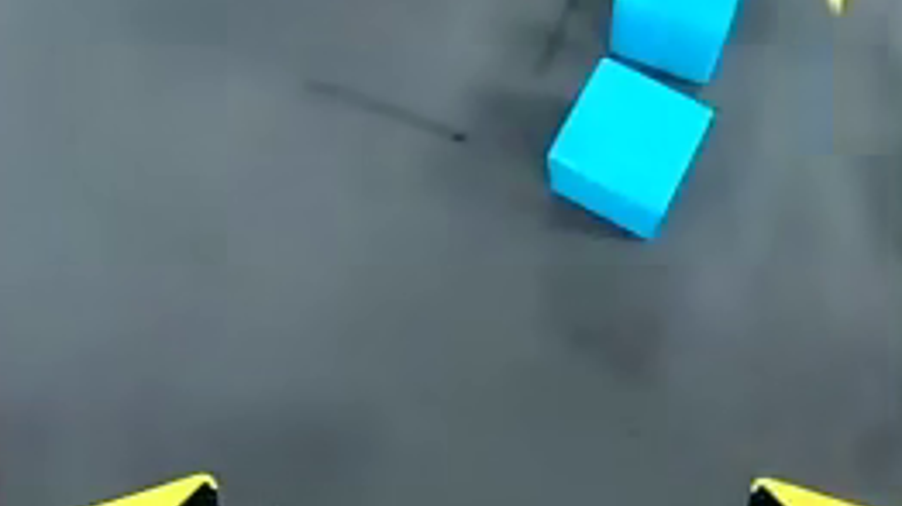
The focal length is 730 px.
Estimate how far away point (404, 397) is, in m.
0.187
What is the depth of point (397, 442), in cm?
18.4
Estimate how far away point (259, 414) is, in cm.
19.0
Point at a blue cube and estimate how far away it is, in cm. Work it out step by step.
Pixel: (621, 160)
Edges: (570, 118), (684, 175)
Size in the image = √((684 - 570)² + (175 - 118)²) = 127 px
Real size ≈ 3.0 cm
Depth = focal length × real size / size in the image = 730 × 3.0 / 127 = 17.2 cm
